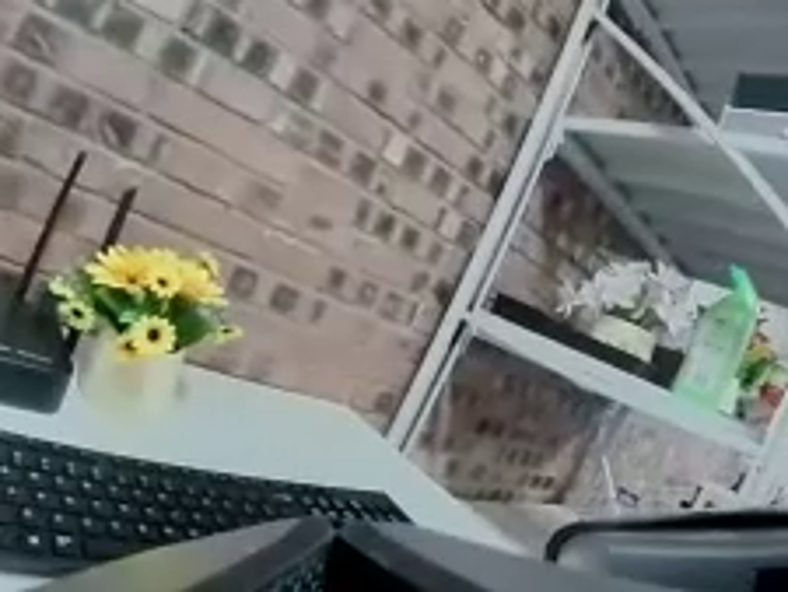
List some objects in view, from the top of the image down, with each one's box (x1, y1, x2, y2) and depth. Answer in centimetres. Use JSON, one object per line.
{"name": "white flower bouquet", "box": [560, 259, 700, 361], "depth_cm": 79.7}
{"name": "green bottle", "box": [672, 266, 760, 417], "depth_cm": 69.3}
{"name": "white metal shelf", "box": [469, 312, 760, 455], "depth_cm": 72.8}
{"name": "yellow flower pot", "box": [77, 333, 186, 420], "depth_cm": 50.4}

